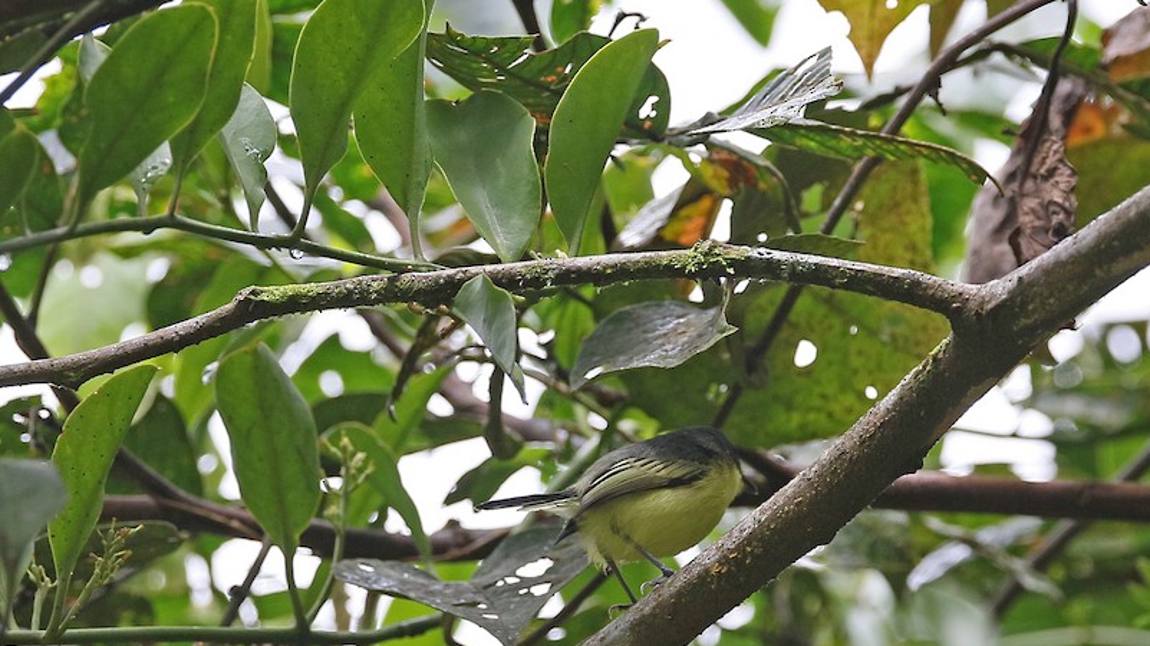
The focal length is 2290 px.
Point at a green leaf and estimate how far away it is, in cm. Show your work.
Location: (817, 332)
Edges: (665, 422), (931, 233)
Apparent span = sqrt((931 - 665)**2 + (422 - 233)**2) = 326 px
True span ~ 11.8 cm
Distance = focal length * true span / apparent span = 2290 * 11.8 / 326 = 82.9 cm
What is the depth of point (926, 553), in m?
0.955
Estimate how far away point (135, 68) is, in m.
0.663
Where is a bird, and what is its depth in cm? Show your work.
Location: (645, 498)
Edges: (480, 508), (738, 467)
Apparent span = sqrt((738 - 480)**2 + (508 - 467)**2) = 261 px
True span ~ 10.4 cm
Distance = focal length * true span / apparent span = 2290 * 10.4 / 261 = 91.2 cm
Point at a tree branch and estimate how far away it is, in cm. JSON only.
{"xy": [895, 500], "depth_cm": 81.6}
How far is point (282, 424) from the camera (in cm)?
69.5
